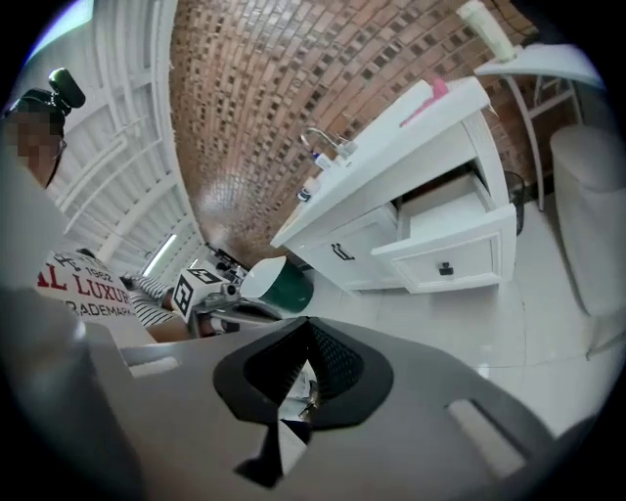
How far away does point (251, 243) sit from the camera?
264.7 cm

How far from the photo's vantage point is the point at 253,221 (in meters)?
1.96

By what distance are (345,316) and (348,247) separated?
0.74 m

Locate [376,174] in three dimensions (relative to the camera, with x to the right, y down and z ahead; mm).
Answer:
(161, -185, 335)

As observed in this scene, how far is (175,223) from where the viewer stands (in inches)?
129.49

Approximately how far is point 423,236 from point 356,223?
303 mm

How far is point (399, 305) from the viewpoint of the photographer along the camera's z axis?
81.4 centimetres

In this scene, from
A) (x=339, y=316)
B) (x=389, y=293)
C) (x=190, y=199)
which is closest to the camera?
(x=389, y=293)

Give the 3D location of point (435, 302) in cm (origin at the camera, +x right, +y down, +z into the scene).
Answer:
(67.1, 30.0, 63.9)

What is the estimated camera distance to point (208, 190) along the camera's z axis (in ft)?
5.91

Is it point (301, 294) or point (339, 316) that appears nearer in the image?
point (339, 316)

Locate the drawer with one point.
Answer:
(453, 255)

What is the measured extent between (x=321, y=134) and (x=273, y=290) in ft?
4.76

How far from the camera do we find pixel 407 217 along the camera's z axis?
1.495 ft

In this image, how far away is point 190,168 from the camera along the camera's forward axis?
5.055 ft

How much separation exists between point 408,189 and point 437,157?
0.381ft

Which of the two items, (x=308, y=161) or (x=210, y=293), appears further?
(x=308, y=161)

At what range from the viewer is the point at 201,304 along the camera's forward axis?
17.4 cm
